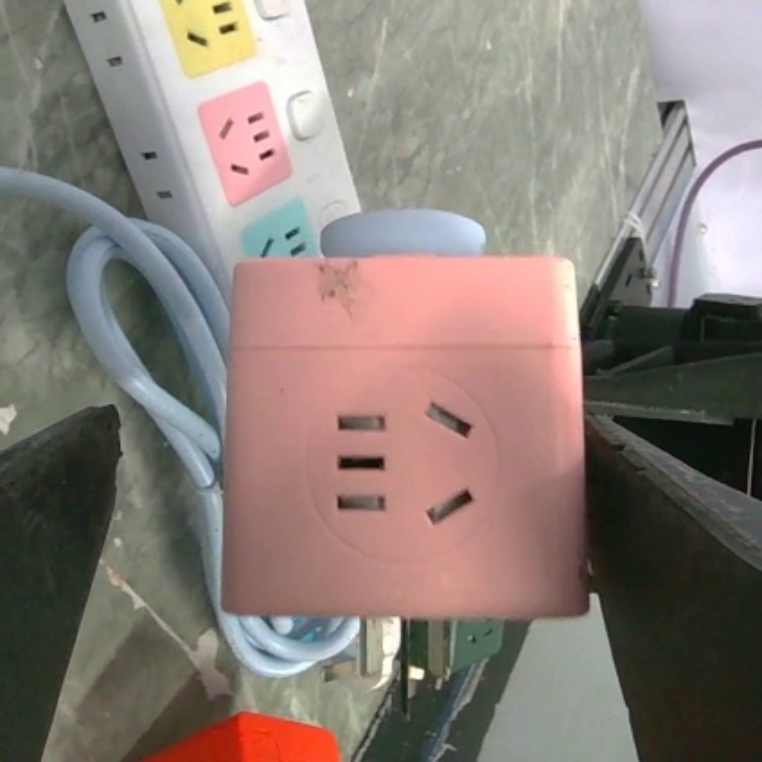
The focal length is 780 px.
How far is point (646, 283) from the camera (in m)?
0.65
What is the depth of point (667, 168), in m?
0.72
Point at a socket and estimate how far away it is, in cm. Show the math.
Position in the image: (408, 466)
Edges: (406, 256), (406, 615)
Size in pixels = 615 − 256 = 359 px
True size ≈ 5.5 cm
Depth = focal length × true size / size in pixels = 780 × 5.5 / 359 = 11.9 cm
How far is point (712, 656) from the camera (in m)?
0.09
